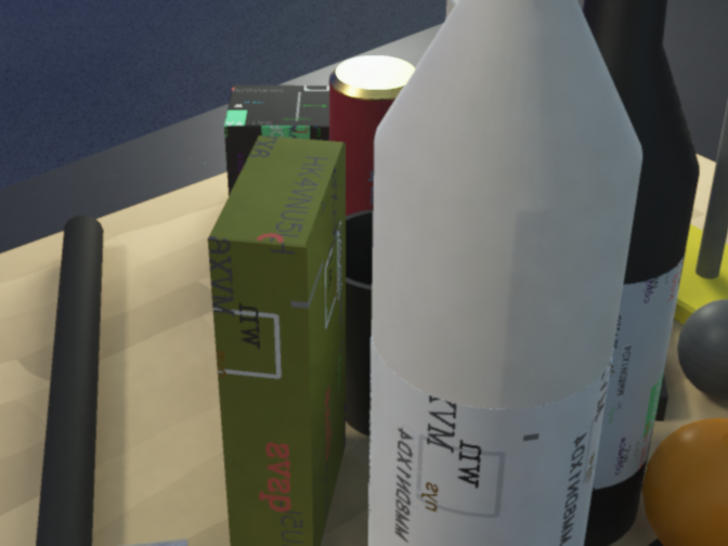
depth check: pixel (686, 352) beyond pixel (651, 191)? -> Yep.
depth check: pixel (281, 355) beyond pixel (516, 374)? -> Yep.
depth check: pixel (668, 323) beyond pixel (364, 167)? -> Nope.
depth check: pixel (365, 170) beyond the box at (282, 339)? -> Yep.
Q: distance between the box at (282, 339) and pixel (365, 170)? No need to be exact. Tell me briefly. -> Between the box at (282, 339) and pixel (365, 170), the distance is 23 cm.
